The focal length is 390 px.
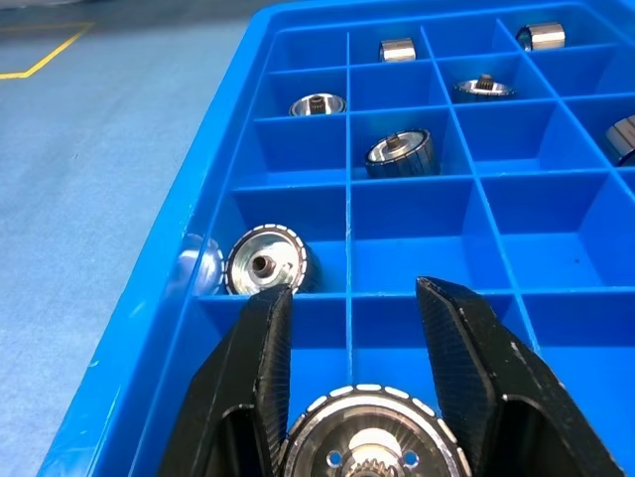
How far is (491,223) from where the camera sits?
0.503ft

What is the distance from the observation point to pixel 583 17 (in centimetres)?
24.2

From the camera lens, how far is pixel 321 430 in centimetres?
8.0

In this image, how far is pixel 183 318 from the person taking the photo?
124 millimetres

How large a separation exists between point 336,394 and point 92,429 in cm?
5.7

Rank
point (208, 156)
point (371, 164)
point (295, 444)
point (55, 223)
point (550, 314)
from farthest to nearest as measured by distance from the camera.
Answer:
point (55, 223) → point (371, 164) → point (208, 156) → point (550, 314) → point (295, 444)

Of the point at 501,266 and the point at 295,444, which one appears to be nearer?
the point at 295,444

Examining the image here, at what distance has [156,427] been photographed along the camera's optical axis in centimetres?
10.2

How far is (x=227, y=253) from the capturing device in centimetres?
16.8

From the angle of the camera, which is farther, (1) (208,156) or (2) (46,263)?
(2) (46,263)

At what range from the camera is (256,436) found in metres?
0.064

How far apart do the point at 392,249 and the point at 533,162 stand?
98 millimetres

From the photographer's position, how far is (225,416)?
6.1 centimetres

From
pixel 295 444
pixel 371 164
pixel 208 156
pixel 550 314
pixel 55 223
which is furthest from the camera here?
pixel 55 223

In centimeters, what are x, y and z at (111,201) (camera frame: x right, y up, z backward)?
(-13.3, 2.5, -25.2)

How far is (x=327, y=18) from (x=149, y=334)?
0.239 meters

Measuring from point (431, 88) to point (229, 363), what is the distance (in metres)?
0.217

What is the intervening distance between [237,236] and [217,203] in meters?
0.021

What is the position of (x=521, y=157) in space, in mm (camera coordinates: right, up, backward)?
(114, 46, -218)

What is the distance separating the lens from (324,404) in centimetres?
8.3

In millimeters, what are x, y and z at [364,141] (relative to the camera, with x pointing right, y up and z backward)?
(26, 54, -216)

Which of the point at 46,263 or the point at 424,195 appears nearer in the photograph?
the point at 424,195

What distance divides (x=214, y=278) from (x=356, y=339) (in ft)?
0.194
